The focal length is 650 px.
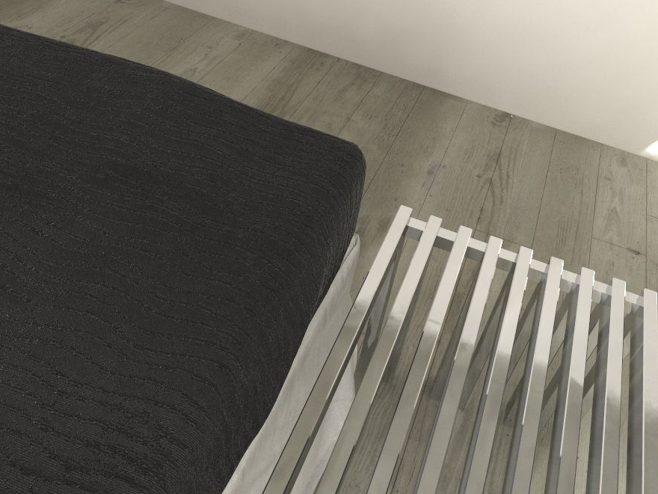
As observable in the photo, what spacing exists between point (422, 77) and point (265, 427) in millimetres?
2180

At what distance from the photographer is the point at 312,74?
9.40 ft

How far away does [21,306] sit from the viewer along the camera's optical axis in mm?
864

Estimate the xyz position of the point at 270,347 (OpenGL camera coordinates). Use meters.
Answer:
(-0.08, -0.14, -0.92)

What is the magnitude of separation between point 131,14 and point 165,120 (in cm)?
212

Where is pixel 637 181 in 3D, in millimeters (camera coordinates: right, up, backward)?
(1284, 273, -2595)

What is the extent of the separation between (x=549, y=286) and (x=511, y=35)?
1.66 meters

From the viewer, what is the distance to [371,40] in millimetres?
2883

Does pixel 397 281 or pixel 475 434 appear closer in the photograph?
pixel 475 434

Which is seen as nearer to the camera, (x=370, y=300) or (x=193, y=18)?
(x=370, y=300)

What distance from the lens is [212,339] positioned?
0.85 m

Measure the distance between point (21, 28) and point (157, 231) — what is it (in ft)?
7.44

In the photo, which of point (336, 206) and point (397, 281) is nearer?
point (336, 206)

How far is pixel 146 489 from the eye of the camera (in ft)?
2.36

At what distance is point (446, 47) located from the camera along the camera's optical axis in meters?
2.77

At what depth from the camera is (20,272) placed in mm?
905

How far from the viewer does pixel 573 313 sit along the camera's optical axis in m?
1.30

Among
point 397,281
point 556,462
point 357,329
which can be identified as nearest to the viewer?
point 556,462

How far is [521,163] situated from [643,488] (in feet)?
5.77

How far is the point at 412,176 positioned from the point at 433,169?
0.10 meters

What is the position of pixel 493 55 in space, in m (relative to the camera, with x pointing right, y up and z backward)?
(0.70, 0.82, -2.71)

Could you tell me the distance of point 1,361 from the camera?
2.64ft

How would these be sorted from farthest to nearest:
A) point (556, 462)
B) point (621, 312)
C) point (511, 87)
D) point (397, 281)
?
1. point (511, 87)
2. point (397, 281)
3. point (621, 312)
4. point (556, 462)
